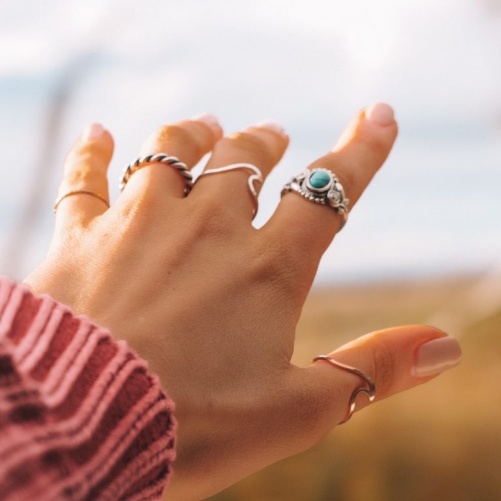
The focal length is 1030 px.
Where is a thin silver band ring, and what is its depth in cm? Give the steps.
Position in the image: (250, 182)
Opposite edges: (207, 169), (257, 191)
Span in pixels = √((257 - 207)² + (191 - 169)²) = 55 px
Real span ≈ 1.7 cm
Distance from the camera = focal length × real span / span in pixels = 1030 × 1.7 / 55 = 31.8 cm
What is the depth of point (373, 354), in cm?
29.8
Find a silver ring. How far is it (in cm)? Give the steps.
Position in the image: (162, 160)
Opposite edges: (124, 167), (190, 172)
Span in pixels = √((190 - 124)² + (172 - 167)²) = 66 px
Real span ≈ 2.0 cm
Distance from the camera = focal length × real span / span in pixels = 1030 × 2.0 / 66 = 31.2 cm
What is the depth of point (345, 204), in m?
0.311
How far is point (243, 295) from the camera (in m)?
0.287
